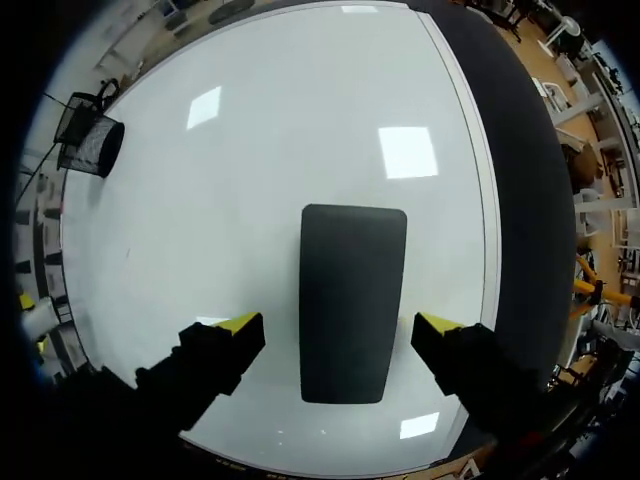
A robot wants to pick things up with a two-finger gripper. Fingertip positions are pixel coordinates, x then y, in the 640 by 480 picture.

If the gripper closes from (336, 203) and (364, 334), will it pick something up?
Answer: No

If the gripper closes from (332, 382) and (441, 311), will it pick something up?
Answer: No

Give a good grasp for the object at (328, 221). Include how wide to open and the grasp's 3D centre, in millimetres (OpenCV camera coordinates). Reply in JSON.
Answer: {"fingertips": [[291, 302], [404, 308]], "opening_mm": 68, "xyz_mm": [8, 39, 119]}

